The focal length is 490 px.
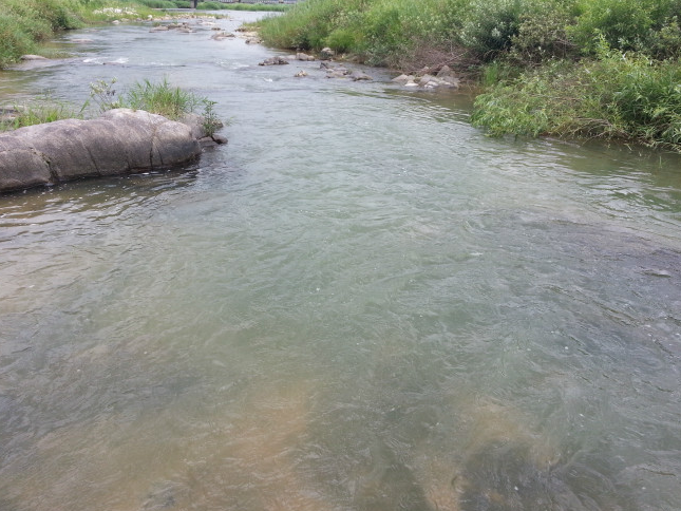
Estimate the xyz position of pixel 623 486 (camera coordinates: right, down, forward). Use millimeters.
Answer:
(1732, 1412, 2988)

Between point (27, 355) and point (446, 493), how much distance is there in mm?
3356

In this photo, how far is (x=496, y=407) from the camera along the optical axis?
354 centimetres

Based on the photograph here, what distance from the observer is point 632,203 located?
733 centimetres

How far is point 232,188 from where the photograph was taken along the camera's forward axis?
24.8 feet

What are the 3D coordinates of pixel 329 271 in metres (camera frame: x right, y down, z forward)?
(-0.11, 0.18, 5.28)

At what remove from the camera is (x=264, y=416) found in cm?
340

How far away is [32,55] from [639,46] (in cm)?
1994

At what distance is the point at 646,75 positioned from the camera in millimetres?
10224

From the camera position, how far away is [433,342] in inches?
165

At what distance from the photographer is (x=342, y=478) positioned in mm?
2975

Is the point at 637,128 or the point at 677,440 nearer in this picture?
the point at 677,440

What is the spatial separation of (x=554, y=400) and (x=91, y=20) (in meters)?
43.9

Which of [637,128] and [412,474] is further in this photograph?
[637,128]

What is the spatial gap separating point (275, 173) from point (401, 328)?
4645 mm

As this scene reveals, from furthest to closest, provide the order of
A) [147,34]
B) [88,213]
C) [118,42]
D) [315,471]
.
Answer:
[147,34] → [118,42] → [88,213] → [315,471]

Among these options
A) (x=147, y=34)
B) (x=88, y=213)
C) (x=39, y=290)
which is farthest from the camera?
(x=147, y=34)

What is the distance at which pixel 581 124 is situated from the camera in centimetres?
1071

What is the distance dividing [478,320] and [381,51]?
63.3 ft

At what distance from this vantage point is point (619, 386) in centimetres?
375

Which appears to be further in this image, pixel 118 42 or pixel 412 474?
pixel 118 42

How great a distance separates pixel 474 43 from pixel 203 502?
1761cm

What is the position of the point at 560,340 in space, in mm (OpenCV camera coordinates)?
(1911, 740, 4244)
